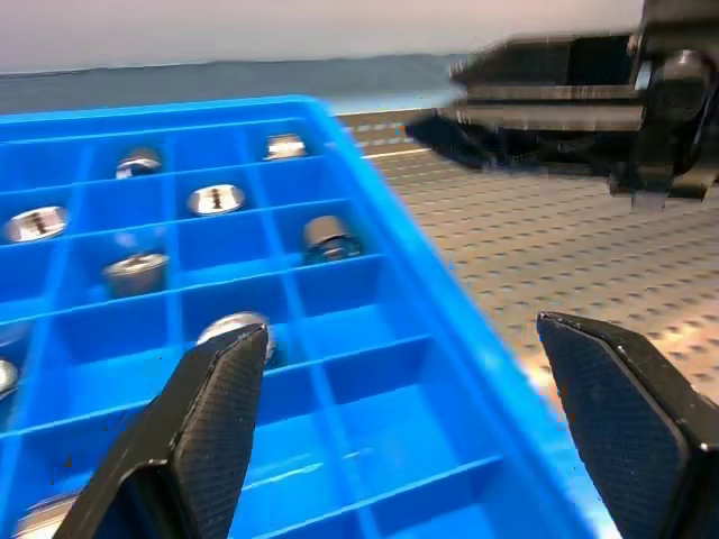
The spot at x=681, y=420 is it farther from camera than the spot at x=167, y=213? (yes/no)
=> No
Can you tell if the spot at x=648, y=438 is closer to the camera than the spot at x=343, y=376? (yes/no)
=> Yes
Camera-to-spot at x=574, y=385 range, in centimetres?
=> 9
